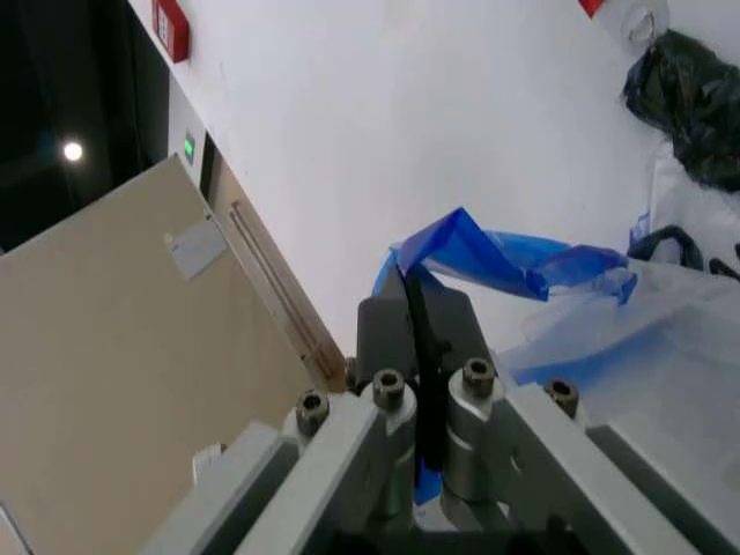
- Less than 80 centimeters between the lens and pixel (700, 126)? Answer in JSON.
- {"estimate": true}
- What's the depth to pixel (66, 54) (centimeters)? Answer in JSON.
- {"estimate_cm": 291.0}
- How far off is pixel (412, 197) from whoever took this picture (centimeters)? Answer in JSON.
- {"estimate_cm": 61.6}
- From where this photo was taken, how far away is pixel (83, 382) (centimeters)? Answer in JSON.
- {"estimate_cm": 168.8}
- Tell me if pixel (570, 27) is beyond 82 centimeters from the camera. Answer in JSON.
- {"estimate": false}
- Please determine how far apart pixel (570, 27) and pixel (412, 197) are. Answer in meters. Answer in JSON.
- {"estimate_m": 0.282}
